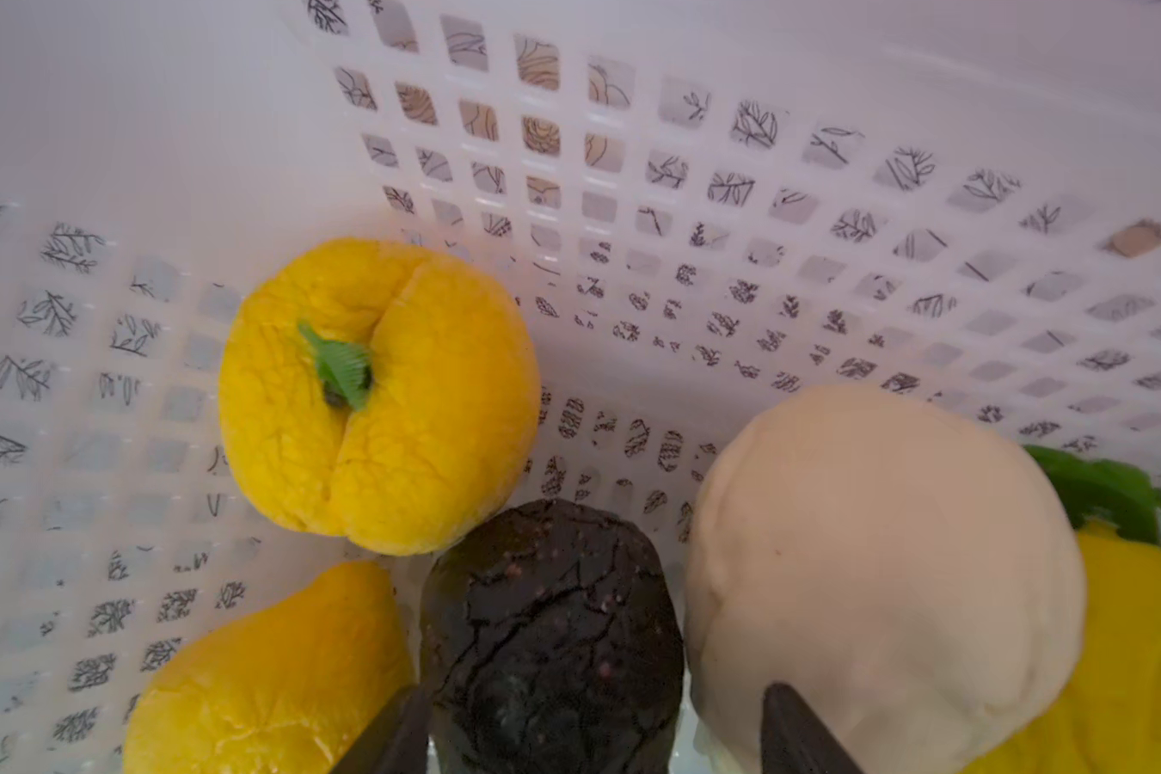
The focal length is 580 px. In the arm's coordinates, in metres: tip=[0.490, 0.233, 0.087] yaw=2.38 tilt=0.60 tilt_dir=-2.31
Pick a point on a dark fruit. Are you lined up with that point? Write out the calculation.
Dark fruit: at (555, 632)
Spot straight below the gripper: (589, 706)
Gap right in the picture ≈ -0.006 m
Gap up in the picture ≈ 0.011 m
Picture right, in the arm's axes = (cos(yaw), sin(yaw)) = (cos(2.38), sin(2.38)) = (-0.724, 0.690)
Picture up, in the arm's axes = (-sin(yaw), cos(yaw)) = (-0.690, -0.724)
Move = gap right * picture right + gap up * picture up = -0.006 * (-0.724, 0.690) + 0.011 * (-0.690, -0.724) = (-0.003, -0.012) m
Target = tip + move = (0.490, 0.233) + (-0.003, -0.012) = (0.487, 0.221) m
Length of the move = sqrt((-0.003)^2 + (-0.012)^2) = 0.012 m
Lined up (within 0.02 m)? 0.012 < 0.02, so yes
